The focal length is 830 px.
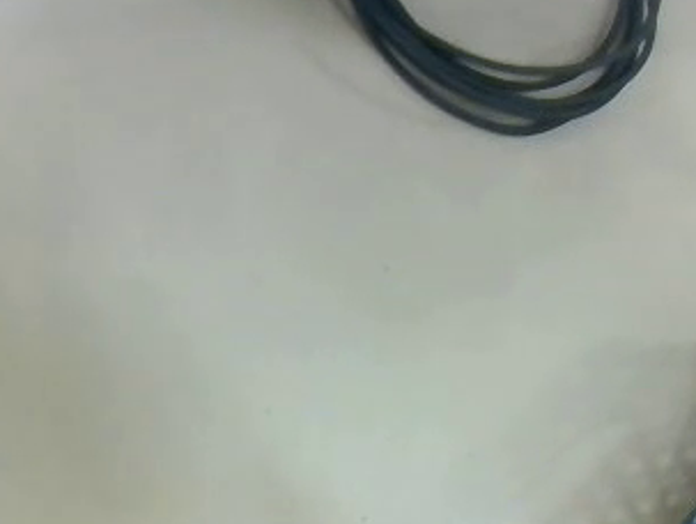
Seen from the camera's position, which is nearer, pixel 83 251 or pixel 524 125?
pixel 83 251

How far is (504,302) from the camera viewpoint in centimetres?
33.8

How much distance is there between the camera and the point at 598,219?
355 millimetres

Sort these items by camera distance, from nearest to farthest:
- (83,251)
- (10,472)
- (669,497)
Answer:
(10,472) → (83,251) → (669,497)

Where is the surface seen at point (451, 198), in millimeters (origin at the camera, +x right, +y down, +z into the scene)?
(43, -27, 342)

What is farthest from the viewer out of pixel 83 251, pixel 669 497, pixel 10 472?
pixel 669 497

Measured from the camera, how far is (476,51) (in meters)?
0.359

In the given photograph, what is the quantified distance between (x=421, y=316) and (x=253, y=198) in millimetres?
81

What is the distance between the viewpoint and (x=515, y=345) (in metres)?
0.336

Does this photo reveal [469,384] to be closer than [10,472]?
No

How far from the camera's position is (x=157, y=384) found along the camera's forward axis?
304mm

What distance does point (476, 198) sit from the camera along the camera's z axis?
345 millimetres

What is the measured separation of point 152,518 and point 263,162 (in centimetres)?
14.6

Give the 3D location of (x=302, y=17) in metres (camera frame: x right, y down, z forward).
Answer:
(-0.018, -0.105, 0.346)

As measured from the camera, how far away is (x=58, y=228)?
0.308m

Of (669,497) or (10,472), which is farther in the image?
(669,497)

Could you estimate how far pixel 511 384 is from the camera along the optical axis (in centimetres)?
33.2

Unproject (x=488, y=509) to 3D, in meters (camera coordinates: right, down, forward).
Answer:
(0.058, 0.098, 0.320)

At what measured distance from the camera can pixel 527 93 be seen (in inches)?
14.08

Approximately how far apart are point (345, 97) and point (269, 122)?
0.112 ft

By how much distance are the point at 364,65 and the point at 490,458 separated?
0.560 feet

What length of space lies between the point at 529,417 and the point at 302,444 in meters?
0.095

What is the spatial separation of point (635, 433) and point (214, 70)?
23.4 cm
